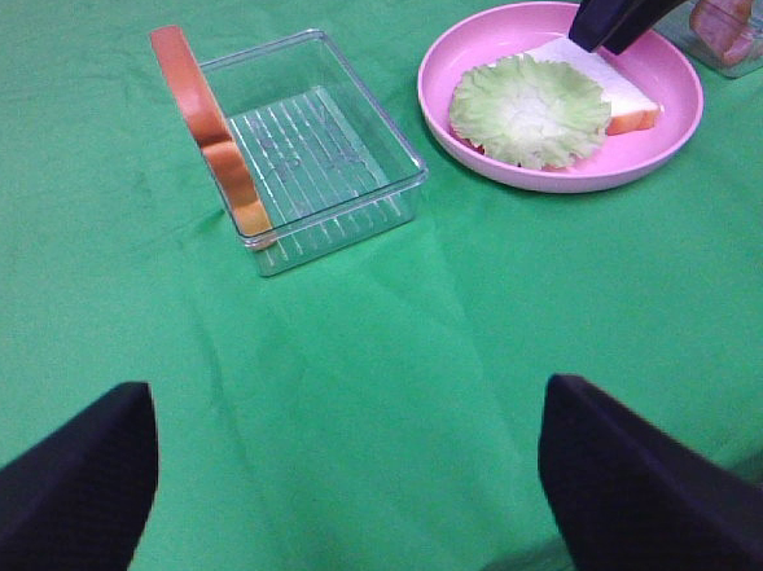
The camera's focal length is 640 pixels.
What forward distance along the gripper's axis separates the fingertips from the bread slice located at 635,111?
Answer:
15.1 inches
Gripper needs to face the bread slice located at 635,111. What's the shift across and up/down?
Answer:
Right: 8.7 inches, up: 0.1 inches
